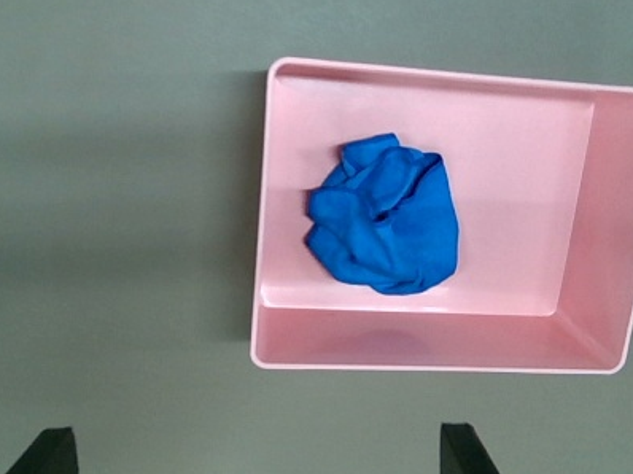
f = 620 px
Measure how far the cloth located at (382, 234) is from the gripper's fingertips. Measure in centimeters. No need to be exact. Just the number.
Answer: 39
